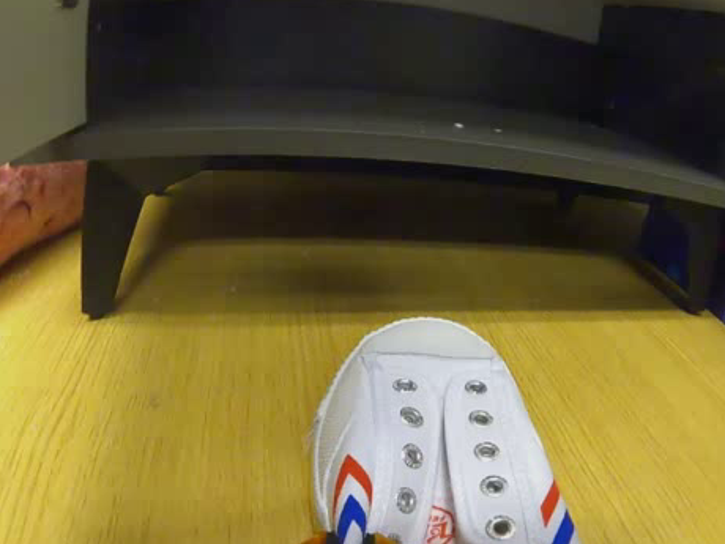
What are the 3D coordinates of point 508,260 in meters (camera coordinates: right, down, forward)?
(0.119, -0.012, 0.399)

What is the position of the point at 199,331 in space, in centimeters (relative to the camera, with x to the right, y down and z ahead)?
(-8.8, 3.5, 26.1)

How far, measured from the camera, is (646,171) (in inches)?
10.65

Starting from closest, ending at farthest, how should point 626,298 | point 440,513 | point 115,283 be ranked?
point 440,513, point 115,283, point 626,298

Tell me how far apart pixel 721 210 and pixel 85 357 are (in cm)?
45.7

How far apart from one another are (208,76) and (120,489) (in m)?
0.43

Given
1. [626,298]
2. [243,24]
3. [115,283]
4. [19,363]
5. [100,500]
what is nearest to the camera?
[100,500]

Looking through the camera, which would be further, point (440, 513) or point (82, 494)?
point (82, 494)

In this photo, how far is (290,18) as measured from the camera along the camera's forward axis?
431mm

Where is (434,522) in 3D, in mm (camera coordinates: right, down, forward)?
(21, 81, 126)

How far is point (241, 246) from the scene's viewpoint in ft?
1.19

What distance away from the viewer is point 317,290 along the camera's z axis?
315 mm

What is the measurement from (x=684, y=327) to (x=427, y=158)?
0.27 meters

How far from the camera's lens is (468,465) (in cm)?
13.7

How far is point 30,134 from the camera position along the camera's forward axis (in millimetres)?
166

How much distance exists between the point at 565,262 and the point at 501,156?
207mm

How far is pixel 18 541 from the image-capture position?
0.13 metres

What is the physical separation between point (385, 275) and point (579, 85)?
0.39 meters

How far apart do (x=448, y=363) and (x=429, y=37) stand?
1.401 ft

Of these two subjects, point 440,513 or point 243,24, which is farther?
point 243,24

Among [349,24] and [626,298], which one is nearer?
[626,298]

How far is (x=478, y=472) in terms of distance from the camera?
135 mm

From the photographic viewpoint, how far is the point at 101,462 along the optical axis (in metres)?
0.17
